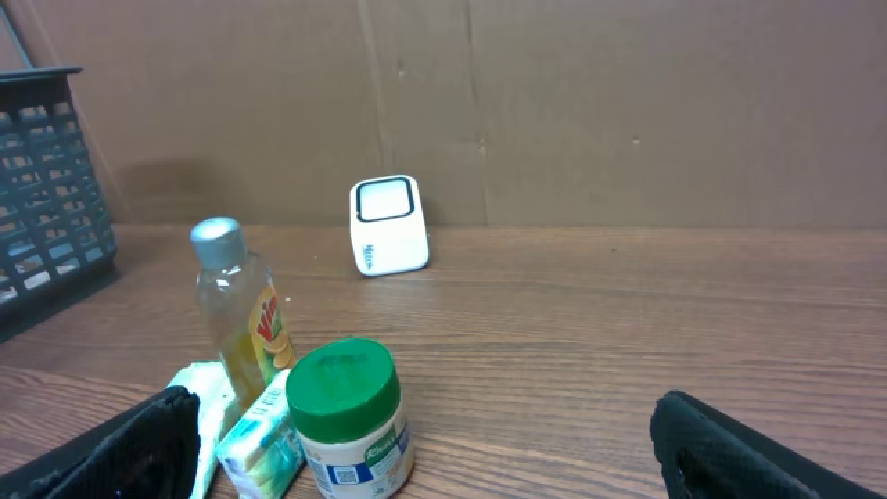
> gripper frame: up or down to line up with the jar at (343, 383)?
Down
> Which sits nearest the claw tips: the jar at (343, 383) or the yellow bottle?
The jar
